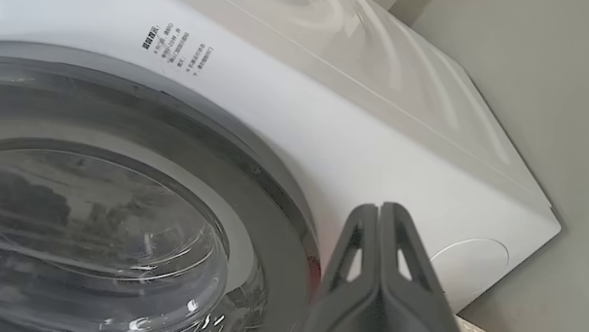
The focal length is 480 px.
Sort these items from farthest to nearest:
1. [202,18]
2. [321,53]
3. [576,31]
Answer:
[576,31] > [321,53] > [202,18]

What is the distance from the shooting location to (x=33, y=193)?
491mm

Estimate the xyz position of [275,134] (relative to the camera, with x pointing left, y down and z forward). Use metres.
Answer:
(0.017, -0.027, 0.431)

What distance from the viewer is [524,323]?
0.540 metres

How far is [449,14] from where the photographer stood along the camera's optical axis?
1.026 m

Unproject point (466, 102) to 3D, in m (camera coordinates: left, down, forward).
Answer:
(-0.257, -0.095, 0.692)

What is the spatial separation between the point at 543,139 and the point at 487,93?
17.8 centimetres

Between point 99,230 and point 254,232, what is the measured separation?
17.8 cm

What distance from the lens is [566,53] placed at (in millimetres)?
657

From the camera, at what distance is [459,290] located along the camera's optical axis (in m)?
0.571

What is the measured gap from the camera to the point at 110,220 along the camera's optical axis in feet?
1.709

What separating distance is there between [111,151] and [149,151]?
0.115 ft

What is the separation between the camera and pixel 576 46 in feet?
2.117

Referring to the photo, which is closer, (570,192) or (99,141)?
(99,141)

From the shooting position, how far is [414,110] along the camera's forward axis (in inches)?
20.52

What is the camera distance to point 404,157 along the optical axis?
45.4cm

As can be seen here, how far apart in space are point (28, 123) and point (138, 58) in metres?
0.099

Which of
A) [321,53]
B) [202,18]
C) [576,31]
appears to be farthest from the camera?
[576,31]

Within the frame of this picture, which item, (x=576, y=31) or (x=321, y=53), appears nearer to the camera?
(x=321, y=53)

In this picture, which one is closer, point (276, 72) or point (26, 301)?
point (276, 72)

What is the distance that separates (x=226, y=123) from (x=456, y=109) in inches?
13.54

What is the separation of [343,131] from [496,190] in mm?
195

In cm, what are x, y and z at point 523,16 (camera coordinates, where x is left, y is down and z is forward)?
(-39.3, -26.0, 78.5)
